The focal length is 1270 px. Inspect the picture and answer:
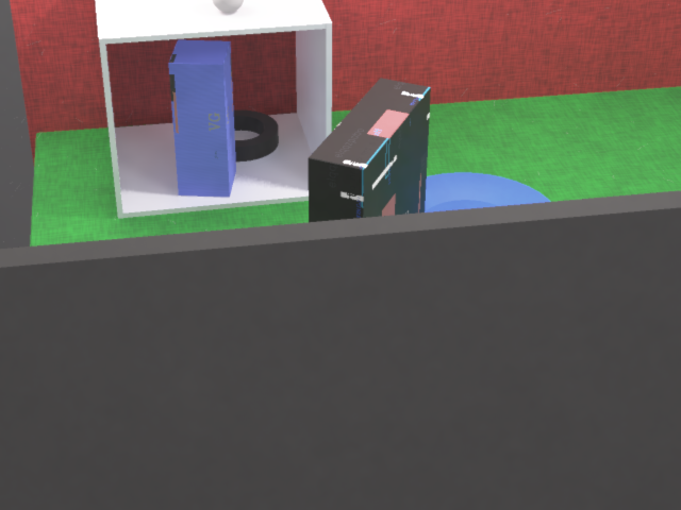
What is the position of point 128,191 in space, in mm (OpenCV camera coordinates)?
(-288, -86, 1737)

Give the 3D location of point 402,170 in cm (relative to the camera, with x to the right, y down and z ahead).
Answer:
(6.7, -9.1, 137.0)

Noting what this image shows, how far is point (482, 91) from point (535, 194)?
31.9cm

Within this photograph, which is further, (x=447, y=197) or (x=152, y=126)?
(x=152, y=126)

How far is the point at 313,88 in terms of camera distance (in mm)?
1753

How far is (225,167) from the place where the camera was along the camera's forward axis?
1.700 meters

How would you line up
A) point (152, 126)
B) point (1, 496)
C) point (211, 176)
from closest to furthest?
point (1, 496), point (211, 176), point (152, 126)

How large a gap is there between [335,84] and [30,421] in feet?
3.955

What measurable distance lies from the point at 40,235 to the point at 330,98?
415 mm

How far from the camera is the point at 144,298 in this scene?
2.499 ft

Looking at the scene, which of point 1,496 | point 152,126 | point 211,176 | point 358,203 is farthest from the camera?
point 152,126

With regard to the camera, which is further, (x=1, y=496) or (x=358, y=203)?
(x=358, y=203)

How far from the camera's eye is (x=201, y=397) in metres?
0.811

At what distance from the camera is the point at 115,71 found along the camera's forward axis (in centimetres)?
186.0

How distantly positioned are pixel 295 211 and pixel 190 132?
174 millimetres

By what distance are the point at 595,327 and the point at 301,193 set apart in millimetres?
935

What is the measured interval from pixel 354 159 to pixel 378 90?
0.157 m

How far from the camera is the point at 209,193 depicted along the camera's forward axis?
1724 mm

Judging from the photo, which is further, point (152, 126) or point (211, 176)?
point (152, 126)

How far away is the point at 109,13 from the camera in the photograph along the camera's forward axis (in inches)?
63.70

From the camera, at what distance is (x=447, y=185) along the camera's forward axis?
174.6 centimetres

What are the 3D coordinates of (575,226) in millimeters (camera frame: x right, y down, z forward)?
(145, -17, 788)

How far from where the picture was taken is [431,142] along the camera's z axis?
1.874 metres
